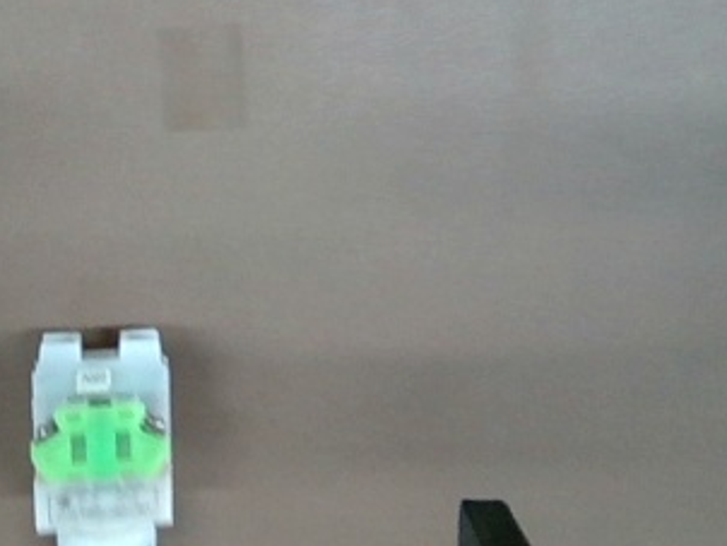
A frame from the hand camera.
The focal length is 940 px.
Q: Depth order question: does the spot at x=174, y=263 come after the spot at x=646, y=371 going away from the camera? Reply YES or NO.
A: NO.
Q: Roughly how far is the spot at x=174, y=263 from the spot at x=273, y=294 in the actual scene, in centimetres? Digits only.
A: 3.1
Q: what depth is the spot at x=273, y=294 at
I need it in centimetres. Digits only.
A: 27.6
Q: What distance separates the spot at x=713, y=159 from the camera, in centimetres? Digits only.
A: 30.3
Q: Estimate the distance that separates the spot at x=615, y=232 and the spot at x=547, y=366. I need it in centimetres. Digits only.
A: 4.7
Q: Say the depth of the spot at x=547, y=366. I need it in centimetres. Digits only.
A: 30.4
Q: Along the viewing direction, how far away is the spot at x=439, y=75, in centimetres? Digits only.
A: 27.3
Q: Depth reading at the spot at x=615, y=232, in centimetres? Digits only.
A: 30.0
